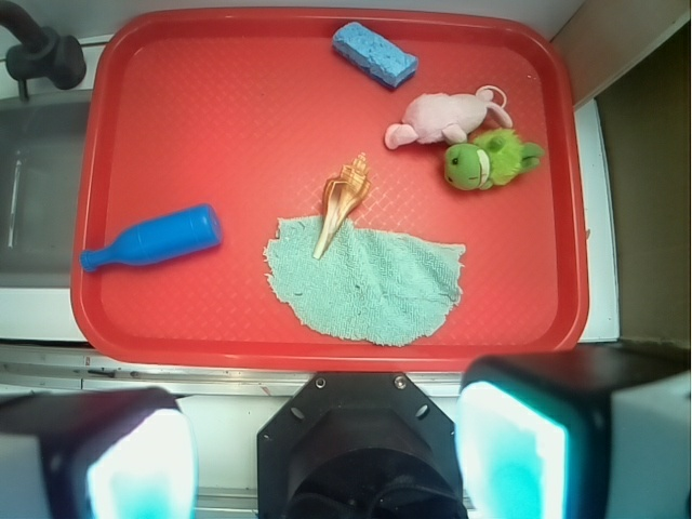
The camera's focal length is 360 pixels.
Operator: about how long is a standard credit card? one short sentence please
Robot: a standard credit card is about 8.6 cm long.
Operator: What's the range from the camera to the blue bottle @ (152, 238), in mm?
Robot: approximately 257 mm
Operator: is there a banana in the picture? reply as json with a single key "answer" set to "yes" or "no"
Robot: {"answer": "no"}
Operator: If I'm looking through this camera, how far away is the light-teal cloth @ (368, 280), in mm?
Robot: approximately 279 mm
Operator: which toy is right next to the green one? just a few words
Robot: the pink plush toy
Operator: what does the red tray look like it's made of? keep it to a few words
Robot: hard plastic
